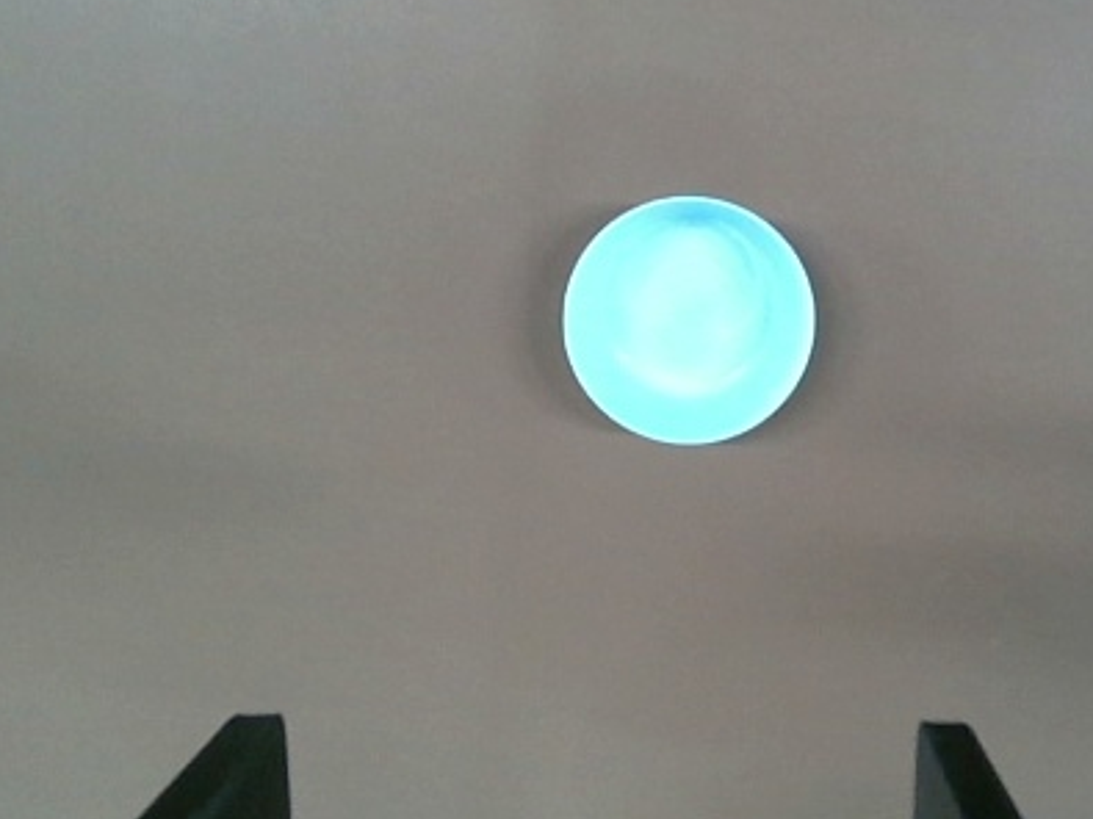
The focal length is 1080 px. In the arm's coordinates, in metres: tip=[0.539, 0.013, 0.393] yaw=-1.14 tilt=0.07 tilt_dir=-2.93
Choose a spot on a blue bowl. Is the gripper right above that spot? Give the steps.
Blue bowl: at (690, 305)
Going straight down, the gripper lands at: (664, 337)
Gap right in the image ≈ 0.013 m
Gap up in the image ≈ 0.016 m
Image right, in the arm's axes = (cos(yaw), sin(yaw)) = (cos(-1.14), sin(-1.14)) = (0.418, -0.909)
Image up, in the arm's axes = (-sin(yaw), cos(yaw)) = (0.909, 0.418)
Move = gap right × image right + gap up × image up = 0.013 × (0.418, -0.909) + 0.016 × (0.909, 0.418) = (0.020, -0.005) m
Target = tip + move = (0.539, 0.013) + (0.020, -0.005) = (0.559, 0.008) m
Distance to move = √(0.020² + (-0.005)²) = 0.021 m
Lined up (within 0.02 m)? 0.021 ≥ 0.02, so no
